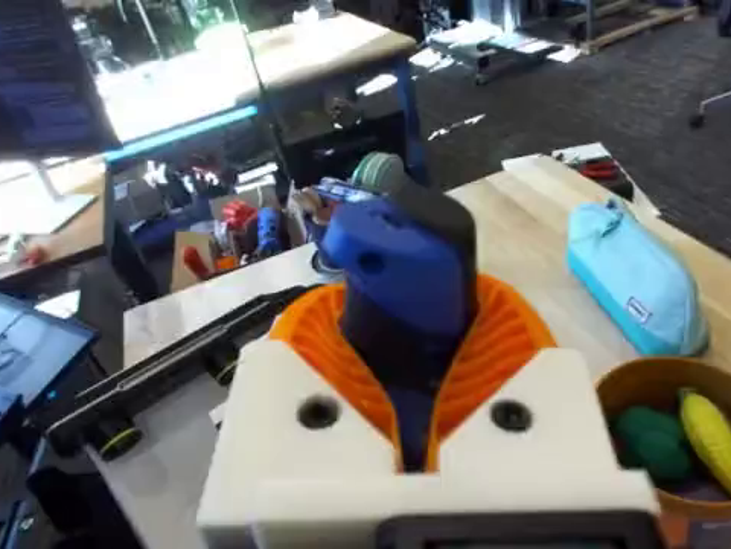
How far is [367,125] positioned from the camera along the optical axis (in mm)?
3451

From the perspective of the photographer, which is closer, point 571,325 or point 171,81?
point 571,325

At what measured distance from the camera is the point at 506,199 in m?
1.047

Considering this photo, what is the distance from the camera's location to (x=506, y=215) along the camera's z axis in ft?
3.259

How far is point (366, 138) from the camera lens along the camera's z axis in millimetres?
3486

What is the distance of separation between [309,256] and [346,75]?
2495mm

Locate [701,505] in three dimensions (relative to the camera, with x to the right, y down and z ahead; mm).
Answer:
(243, 167, 391)

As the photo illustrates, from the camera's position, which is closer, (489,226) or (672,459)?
(672,459)

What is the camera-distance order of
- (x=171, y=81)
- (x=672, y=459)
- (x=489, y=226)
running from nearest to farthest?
(x=672, y=459), (x=489, y=226), (x=171, y=81)

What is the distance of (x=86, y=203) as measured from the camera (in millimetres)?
1839

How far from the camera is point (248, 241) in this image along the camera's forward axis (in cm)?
146.6

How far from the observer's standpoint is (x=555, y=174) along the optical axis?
1095 mm

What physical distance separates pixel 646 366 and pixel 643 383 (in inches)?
0.71

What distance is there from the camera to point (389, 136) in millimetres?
3563

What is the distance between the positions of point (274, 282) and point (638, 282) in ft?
1.831

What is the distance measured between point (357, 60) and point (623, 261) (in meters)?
2.808

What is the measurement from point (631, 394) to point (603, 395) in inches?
1.42

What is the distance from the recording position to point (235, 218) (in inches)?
61.51

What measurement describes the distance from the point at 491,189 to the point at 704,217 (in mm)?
2190

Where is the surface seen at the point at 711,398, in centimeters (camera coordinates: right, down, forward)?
(32.4, 11.6, 50.4)

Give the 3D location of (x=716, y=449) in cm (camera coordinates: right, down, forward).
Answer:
(30.1, 15.0, 46.2)

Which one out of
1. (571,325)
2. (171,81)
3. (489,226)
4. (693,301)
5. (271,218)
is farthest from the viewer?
(171,81)
